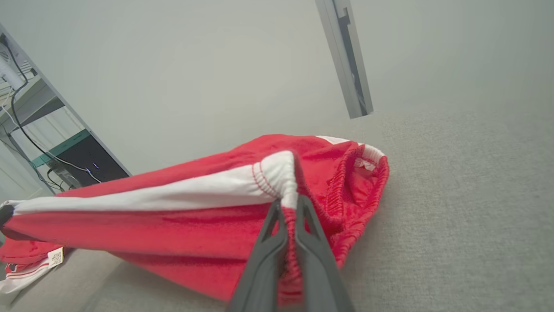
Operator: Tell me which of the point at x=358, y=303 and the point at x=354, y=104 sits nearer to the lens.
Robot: point at x=358, y=303
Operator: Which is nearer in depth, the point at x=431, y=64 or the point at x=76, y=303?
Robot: point at x=76, y=303
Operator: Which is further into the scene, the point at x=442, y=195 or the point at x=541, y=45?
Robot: point at x=541, y=45
